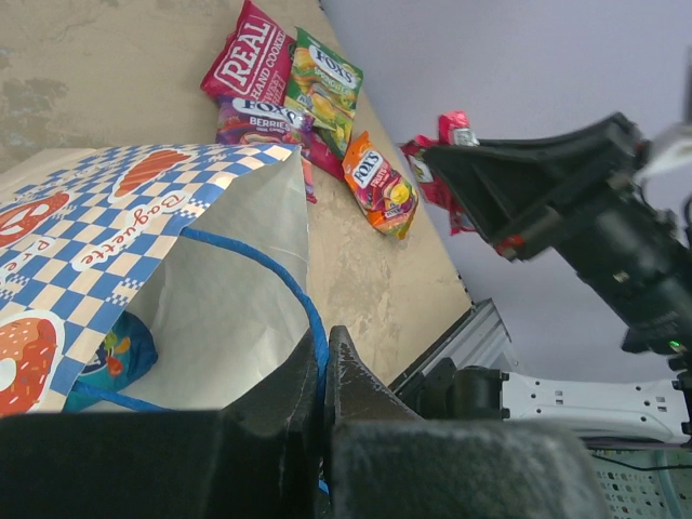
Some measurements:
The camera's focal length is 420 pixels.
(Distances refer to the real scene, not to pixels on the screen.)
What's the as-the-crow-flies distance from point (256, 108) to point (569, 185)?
~42.5 cm
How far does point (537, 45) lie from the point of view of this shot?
~63.8 cm
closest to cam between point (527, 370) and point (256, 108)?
Point (256, 108)
